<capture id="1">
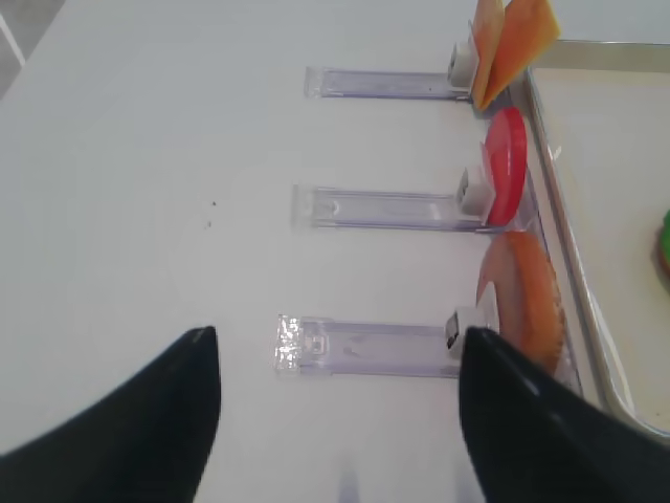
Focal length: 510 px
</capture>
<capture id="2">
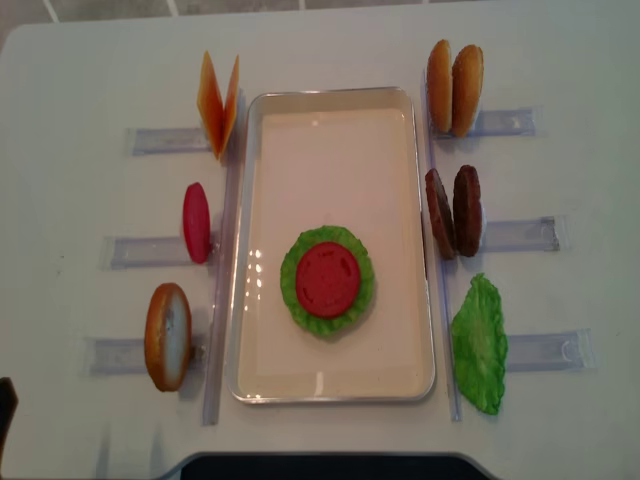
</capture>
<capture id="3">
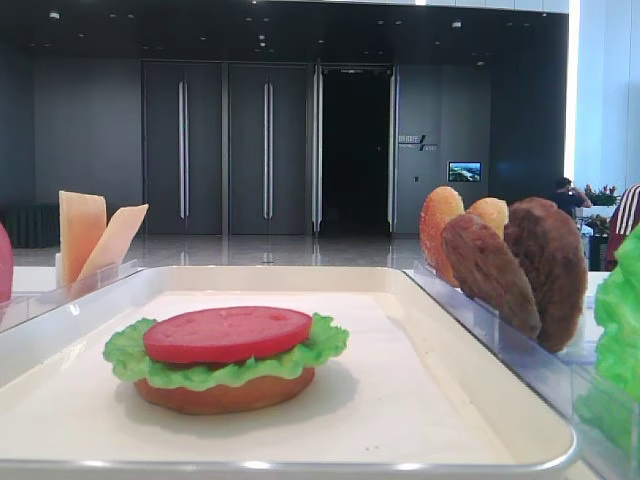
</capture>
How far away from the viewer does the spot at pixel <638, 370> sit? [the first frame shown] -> 32.0 cm
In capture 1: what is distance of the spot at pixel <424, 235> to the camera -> 38.4 cm
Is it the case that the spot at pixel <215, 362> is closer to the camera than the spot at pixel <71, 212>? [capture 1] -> yes
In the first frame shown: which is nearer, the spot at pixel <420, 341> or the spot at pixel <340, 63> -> the spot at pixel <420, 341>
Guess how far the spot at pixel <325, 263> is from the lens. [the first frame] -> 36.9 cm
